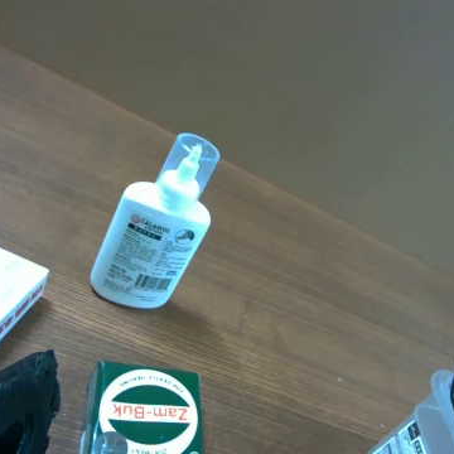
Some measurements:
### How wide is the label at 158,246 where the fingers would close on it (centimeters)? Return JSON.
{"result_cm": 4.8}

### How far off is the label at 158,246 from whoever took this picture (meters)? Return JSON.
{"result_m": 0.281}

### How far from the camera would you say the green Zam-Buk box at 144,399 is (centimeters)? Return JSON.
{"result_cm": 23.5}

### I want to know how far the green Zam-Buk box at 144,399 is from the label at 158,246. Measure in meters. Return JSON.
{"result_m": 0.098}

